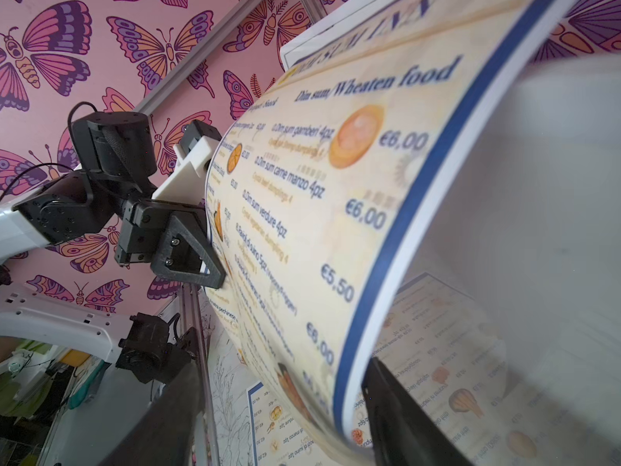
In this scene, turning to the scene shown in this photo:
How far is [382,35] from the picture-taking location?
83 mm

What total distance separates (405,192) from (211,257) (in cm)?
20.0

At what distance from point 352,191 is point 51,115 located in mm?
775

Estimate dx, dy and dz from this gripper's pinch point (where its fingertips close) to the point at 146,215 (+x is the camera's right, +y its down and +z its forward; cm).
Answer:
(-13.6, -6.4, 12.1)

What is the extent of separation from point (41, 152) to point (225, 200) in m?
0.700

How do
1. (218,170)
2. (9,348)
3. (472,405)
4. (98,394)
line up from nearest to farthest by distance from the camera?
1. (218,170)
2. (472,405)
3. (98,394)
4. (9,348)

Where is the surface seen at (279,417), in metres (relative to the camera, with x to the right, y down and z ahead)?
(-0.045, 0.237, 0.364)

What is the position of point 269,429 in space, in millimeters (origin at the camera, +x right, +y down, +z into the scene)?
(-59, 252, 360)

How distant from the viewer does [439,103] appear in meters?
0.057

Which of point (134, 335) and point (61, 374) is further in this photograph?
point (61, 374)

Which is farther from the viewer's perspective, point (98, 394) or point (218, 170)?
point (98, 394)

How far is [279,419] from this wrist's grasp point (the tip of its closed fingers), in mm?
328

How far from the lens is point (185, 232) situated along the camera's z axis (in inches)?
8.94

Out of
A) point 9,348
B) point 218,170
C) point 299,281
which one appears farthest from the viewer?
point 9,348

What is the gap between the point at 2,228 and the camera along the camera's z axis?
0.259 metres

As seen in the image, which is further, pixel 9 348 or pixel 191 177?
pixel 9 348

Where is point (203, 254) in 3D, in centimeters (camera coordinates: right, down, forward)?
(-9.6, 1.7, 22.4)

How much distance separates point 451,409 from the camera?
27.7cm

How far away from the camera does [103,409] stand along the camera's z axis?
60.9 cm

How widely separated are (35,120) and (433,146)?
803 millimetres

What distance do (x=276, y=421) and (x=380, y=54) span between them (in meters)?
0.411

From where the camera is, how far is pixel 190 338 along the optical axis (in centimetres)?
57.6

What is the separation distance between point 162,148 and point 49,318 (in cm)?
42.5

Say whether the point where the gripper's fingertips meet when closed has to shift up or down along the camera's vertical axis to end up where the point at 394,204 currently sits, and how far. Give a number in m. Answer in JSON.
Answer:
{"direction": "up", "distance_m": 0.055}

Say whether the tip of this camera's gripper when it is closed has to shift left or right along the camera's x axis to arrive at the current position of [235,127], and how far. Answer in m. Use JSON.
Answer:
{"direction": "left", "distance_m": 0.039}

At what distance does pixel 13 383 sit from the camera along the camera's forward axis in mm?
977

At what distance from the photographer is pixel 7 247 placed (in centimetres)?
27.3
